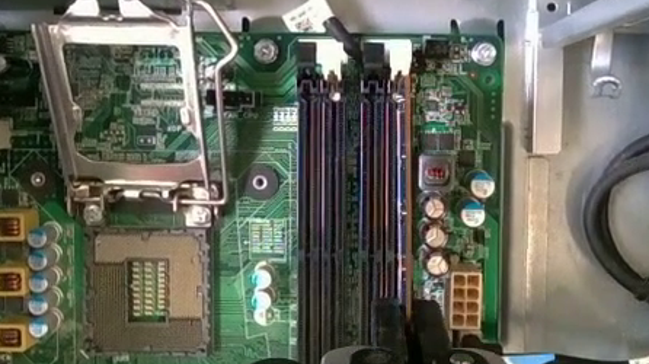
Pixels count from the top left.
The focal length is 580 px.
| the processor socket at 153,287 est. width | 4.0 cm. |
| camera range to the processor socket at 153,287 | 19.2 cm. |
| the processor socket at 153,287 ↔ the motherboard at 134,206 distance | 2.8 cm. |
